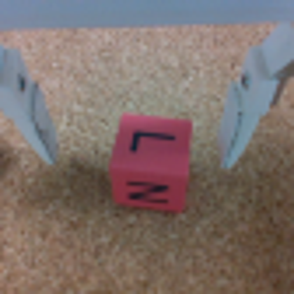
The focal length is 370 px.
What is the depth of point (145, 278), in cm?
16.3
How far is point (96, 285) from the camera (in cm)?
16.1
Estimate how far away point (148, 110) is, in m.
0.229
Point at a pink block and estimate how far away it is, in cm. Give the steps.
Pixel: (148, 166)
Opposite edges: (145, 204), (155, 117)
Size in pixels = √((155 - 145)² + (204 - 117)²) = 88 px
True size ≈ 4.2 cm
Depth = focal length · true size / size in pixels = 370 · 4.2 / 88 = 17.7 cm
